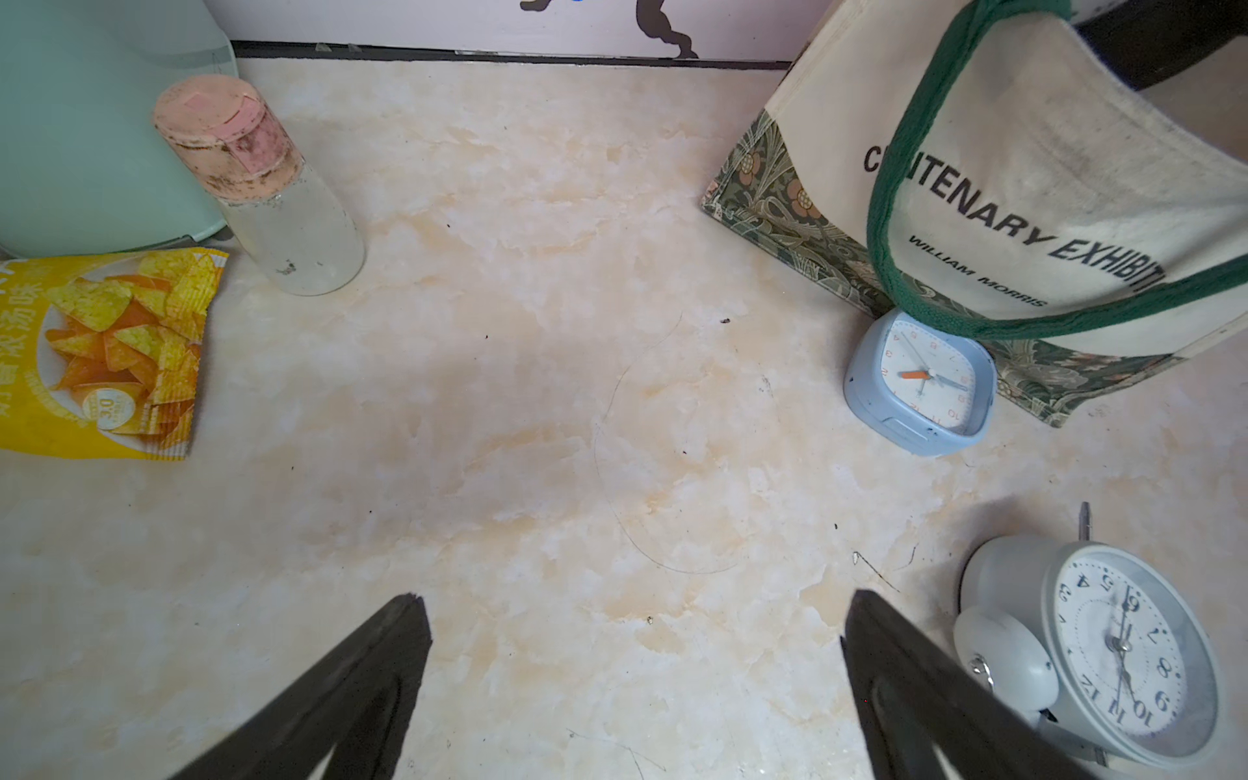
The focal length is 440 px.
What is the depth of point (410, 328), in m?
0.302
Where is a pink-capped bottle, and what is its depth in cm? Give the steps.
Location: (270, 182)
Opposite edges: (222, 211), (300, 154)
Apparent size = √((300 − 222)² + (211 − 154)²) = 97 px
Real size ≈ 5.0 cm
Distance from the camera = focal length × real size ÷ apparent size = 440 × 5.0 ÷ 97 = 22.7 cm
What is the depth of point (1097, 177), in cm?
17.7
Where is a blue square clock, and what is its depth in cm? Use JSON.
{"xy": [921, 381], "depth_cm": 32.0}
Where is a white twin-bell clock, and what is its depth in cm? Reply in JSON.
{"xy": [1122, 641], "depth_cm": 24.8}
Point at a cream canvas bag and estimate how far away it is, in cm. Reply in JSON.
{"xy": [1013, 134], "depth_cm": 18.8}
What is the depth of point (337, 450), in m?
0.265
